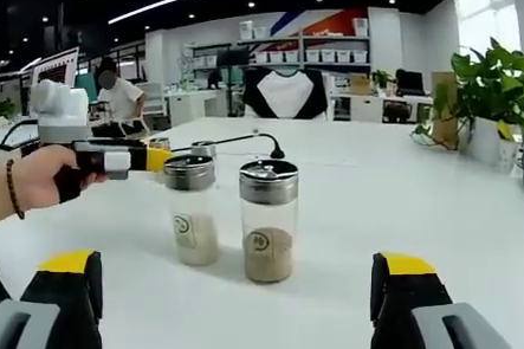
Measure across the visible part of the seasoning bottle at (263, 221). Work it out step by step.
True size ≈ 4.9 cm
Edges: (243, 221), (296, 221)
Size in pixels = 296 - 243 = 53 px
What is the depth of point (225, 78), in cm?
424.9
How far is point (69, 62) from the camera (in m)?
0.659
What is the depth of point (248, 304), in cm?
20.3
